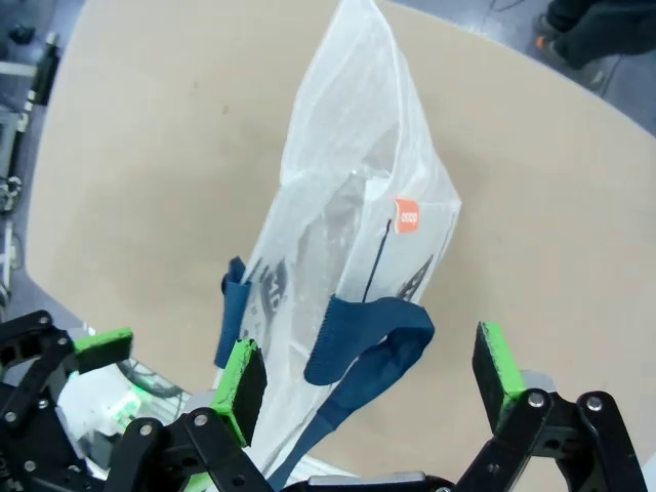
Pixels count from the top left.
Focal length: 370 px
[request] Am I right that pixel column 138, row 234 is closer to the camera than pixel column 494, row 134, or not?
Options: No | Yes
[reply] No
[request] What's the range from the camera to pixel column 105, row 440?
Options: 729 millimeters | 7701 millimeters | 3509 millimeters | 1599 millimeters
[reply] 729 millimeters
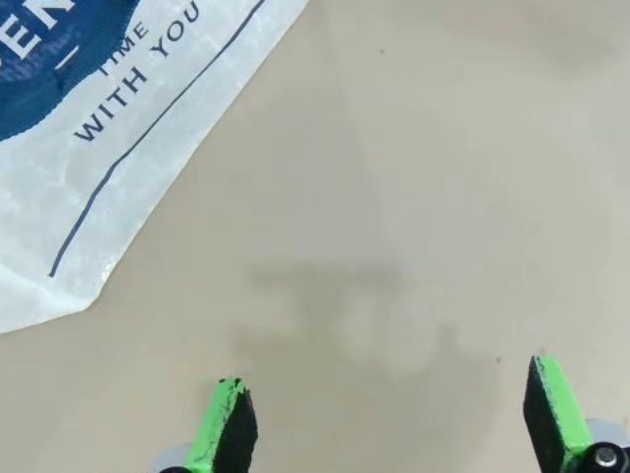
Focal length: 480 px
[request] What's the range from the camera to pixel column 598, row 186?
Options: 91 millimeters | 155 millimeters | 265 millimeters
[reply] 265 millimeters
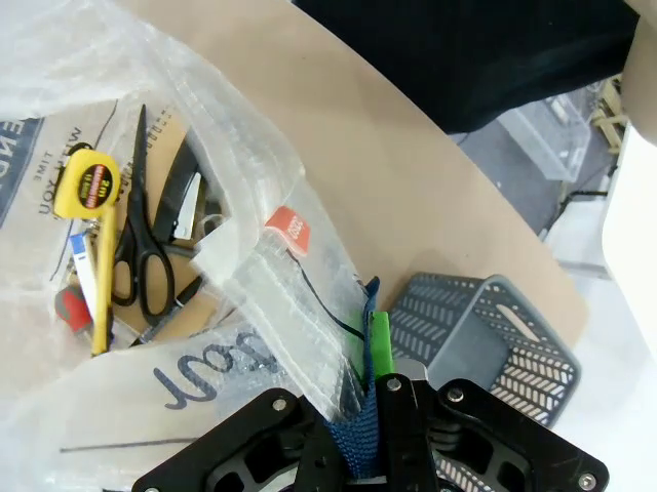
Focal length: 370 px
[request] What's the range from the camera to pixel column 428, row 217?
Options: 426 millimeters | 758 millimeters | 240 millimeters
[reply] 426 millimeters
